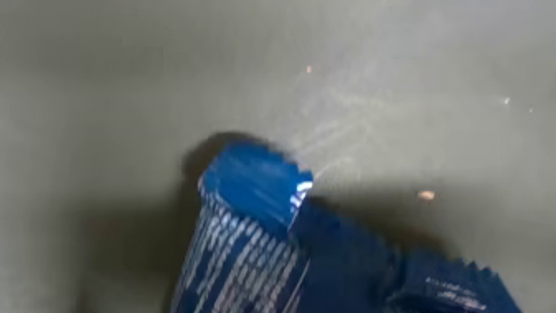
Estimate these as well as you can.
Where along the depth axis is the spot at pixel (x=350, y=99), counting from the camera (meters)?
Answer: It's about 0.102 meters away.
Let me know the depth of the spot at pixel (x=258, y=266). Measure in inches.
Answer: Roughly 3.3 inches from the viewpoint.
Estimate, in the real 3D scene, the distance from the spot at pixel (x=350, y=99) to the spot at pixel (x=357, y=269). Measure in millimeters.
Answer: Looks like 33 millimeters.
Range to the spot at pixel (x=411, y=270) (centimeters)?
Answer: Estimated at 8.8 centimeters.
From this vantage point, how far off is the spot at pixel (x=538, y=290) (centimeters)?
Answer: It's roughly 10.7 centimeters from the lens.
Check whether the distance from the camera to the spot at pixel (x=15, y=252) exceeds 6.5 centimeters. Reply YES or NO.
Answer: YES
